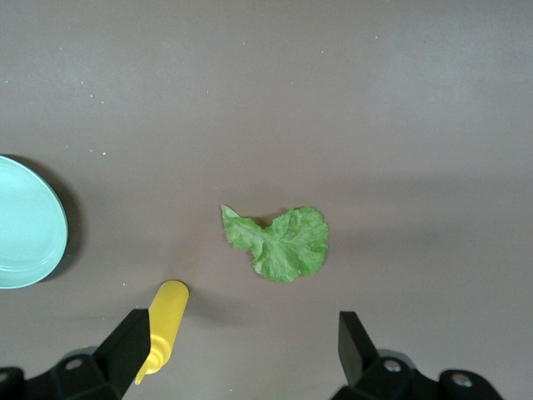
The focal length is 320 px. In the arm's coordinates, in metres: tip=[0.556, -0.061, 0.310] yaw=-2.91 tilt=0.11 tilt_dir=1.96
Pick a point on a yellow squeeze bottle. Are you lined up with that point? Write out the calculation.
Yellow squeeze bottle: at (167, 307)
Where the gripper would land: (255, 195)
Error right in the image ≈ -0.120 m
Error up in the image ≈ -0.139 m
Image right, in the arm's axes = (cos(yaw), sin(yaw)) = (cos(-2.91), sin(-2.91)) = (-0.973, -0.230)
Image up, in the arm's axes = (-sin(yaw), cos(yaw)) = (0.230, -0.973)
Move = error right · image right + error up · image up = -0.120 · (-0.973, -0.230) + (-0.139) · (0.230, -0.973) = (0.085, 0.163) m
Goal = tip + move = (0.556, -0.061) + (0.085, 0.163) = (0.641, 0.102) m
Length of the move = √(0.085² + 0.163²) = 0.184 m
Lined up (within 0.02 m)? 0.184 ≥ 0.02, so no
